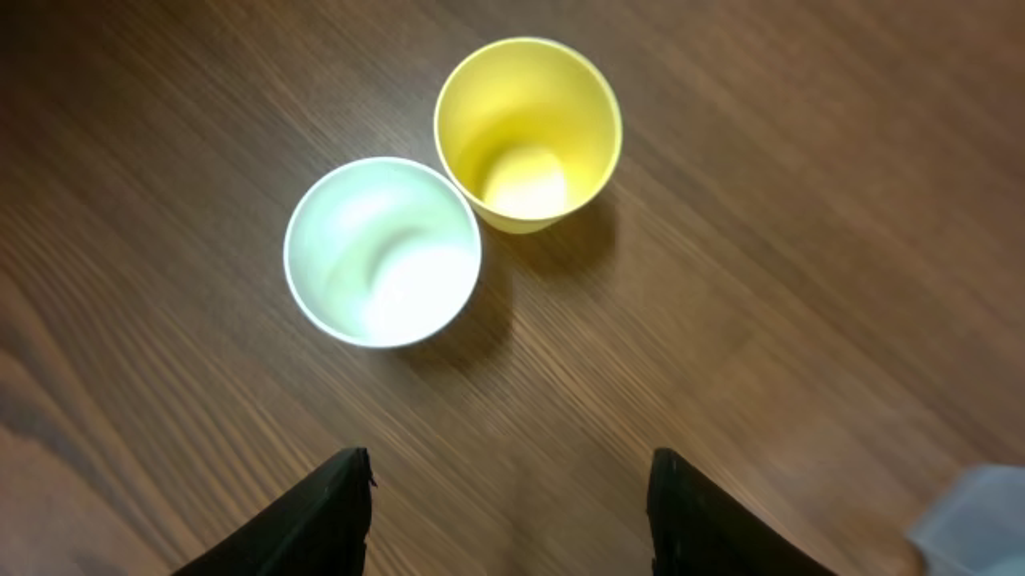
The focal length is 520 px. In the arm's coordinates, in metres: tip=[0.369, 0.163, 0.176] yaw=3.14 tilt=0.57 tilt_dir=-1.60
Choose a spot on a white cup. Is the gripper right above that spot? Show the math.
White cup: pixel (385, 253)
Spot straight below the gripper: (504, 390)
Gap right in the picture ≈ -0.067 m
Gap up in the picture ≈ 0.075 m
Picture right, in the arm's axes = (cos(yaw), sin(yaw)) = (cos(3.14), sin(3.14)) = (-1.000, 0.002)
Picture up, in the arm's axes = (-sin(yaw), cos(yaw)) = (-0.002, -1.000)
Move = gap right × picture right + gap up × picture up = -0.067 × (-1.000, 0.002) + 0.075 × (-0.002, -1.000) = (0.067, -0.075) m
New position = tip + move = (0.369, 0.163) + (0.067, -0.075) = (0.436, 0.088) m
Length of the move = √(0.067² + (-0.075)²) = 0.101 m
Lined up (within 0.02 m)? 0.101 ≥ 0.02, so no
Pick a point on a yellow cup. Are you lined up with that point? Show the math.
Yellow cup: pixel (529, 136)
Spot straight below the gripper: (504, 390)
Gap right in the picture ≈ 0.012 m
Gap up in the picture ≈ 0.138 m
Picture right, in the arm's axes = (cos(yaw), sin(yaw)) = (cos(3.14), sin(3.14)) = (-1.000, 0.002)
Picture up, in the arm's axes = (-sin(yaw), cos(yaw)) = (-0.002, -1.000)
Move = gap right × picture right + gap up × picture up = 0.012 × (-1.000, 0.002) + 0.138 × (-0.002, -1.000) = (-0.012, -0.138) m
New position = tip + move = (0.369, 0.163) + (-0.012, -0.138) = (0.357, 0.025) m
Length of the move = √((-0.012)² + (-0.138)²) = 0.139 m
Lined up (within 0.02 m)? 0.139 ≥ 0.02, so no
